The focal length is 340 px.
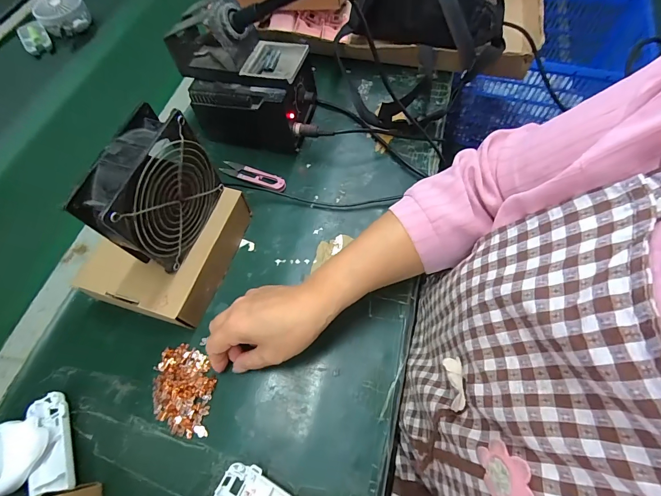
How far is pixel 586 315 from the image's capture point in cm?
17.3

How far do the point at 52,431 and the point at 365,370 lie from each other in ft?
1.051

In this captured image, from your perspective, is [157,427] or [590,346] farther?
[157,427]

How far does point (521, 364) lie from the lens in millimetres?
216

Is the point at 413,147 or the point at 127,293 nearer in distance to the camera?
the point at 127,293

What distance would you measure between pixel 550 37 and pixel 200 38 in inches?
56.10

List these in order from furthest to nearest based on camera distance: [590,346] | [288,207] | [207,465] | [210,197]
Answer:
[288,207] → [210,197] → [207,465] → [590,346]

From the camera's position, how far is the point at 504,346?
0.227 metres

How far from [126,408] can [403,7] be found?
0.641 m

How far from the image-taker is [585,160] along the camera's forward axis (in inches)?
7.61

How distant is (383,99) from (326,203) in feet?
0.700

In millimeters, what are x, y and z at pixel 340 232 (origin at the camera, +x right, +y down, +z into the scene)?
(13, -20, 435)

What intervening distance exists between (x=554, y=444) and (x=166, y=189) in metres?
0.342

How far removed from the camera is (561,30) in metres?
1.291

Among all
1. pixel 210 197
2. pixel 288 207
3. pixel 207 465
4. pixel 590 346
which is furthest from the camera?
pixel 288 207

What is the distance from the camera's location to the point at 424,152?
1.602 feet

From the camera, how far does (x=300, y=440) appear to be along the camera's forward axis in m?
0.330

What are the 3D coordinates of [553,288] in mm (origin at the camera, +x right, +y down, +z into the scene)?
(130, 24, 197)

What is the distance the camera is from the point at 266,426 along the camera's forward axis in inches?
13.10

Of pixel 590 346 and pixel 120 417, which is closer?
pixel 590 346

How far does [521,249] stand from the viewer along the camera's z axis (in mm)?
232

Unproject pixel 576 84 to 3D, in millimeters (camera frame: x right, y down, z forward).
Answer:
(777, -518, 1070)

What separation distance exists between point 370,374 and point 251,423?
129 millimetres
